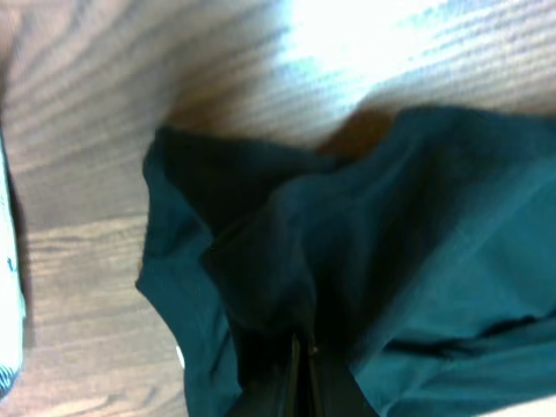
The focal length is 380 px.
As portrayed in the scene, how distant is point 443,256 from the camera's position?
0.242 m

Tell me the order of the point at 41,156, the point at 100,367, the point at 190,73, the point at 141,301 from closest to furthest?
the point at 190,73, the point at 41,156, the point at 141,301, the point at 100,367

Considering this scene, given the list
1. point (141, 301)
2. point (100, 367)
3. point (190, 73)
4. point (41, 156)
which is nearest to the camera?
point (190, 73)

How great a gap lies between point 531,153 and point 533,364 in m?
0.194

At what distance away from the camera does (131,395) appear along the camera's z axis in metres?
0.333

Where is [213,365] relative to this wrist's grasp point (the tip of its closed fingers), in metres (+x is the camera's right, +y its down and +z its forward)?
(-0.057, 0.091, 0.207)

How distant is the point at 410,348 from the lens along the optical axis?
0.299 meters

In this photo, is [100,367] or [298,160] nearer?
[298,160]

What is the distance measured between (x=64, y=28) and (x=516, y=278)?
1.077ft

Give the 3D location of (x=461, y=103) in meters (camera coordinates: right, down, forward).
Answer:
(0.112, -0.064, 0.221)

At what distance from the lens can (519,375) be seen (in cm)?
30.8

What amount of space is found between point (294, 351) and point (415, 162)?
7.30 inches

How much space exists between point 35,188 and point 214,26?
5.95 inches

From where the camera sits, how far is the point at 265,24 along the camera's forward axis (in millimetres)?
203

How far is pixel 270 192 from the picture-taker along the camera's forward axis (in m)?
0.233

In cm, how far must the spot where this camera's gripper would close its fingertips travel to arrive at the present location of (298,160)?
15.3

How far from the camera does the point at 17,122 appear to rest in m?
0.227

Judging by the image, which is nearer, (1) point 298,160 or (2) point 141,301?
(1) point 298,160

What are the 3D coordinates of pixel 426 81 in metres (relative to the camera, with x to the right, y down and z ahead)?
(0.088, -0.075, 0.215)

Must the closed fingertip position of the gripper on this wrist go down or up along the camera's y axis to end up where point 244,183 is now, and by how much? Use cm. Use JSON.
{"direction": "up", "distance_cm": 4.9}

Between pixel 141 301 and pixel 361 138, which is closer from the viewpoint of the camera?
pixel 361 138

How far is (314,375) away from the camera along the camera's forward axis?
66 millimetres

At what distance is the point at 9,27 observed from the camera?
0.671ft

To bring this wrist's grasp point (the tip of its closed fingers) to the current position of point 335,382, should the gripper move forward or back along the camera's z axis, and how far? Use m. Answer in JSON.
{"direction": "back", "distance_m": 0.032}

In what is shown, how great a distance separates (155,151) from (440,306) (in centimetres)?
22.7

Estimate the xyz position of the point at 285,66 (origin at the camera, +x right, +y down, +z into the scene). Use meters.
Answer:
(0.004, -0.080, 0.212)

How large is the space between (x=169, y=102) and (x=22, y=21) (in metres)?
0.081
